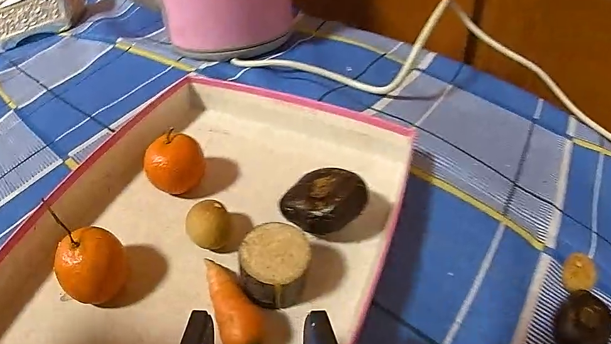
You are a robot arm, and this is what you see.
Query: Can the hand, opened 5 cm, get around the small tan fruit near (208, 224)? Answer yes or no.
Result: yes
Query: Let me know the depth of the small tan fruit near (208, 224). (in cm)
Result: 20.7 cm
Query: What's the straight distance from the small tan fruit near (208, 224) over to the cut stub near (274, 264) in cm?
Result: 4.7 cm
Query: What is the direct line distance between the carrot near (237, 312) and the pink-rimmed tray near (383, 242) in cm?
Result: 8.2 cm
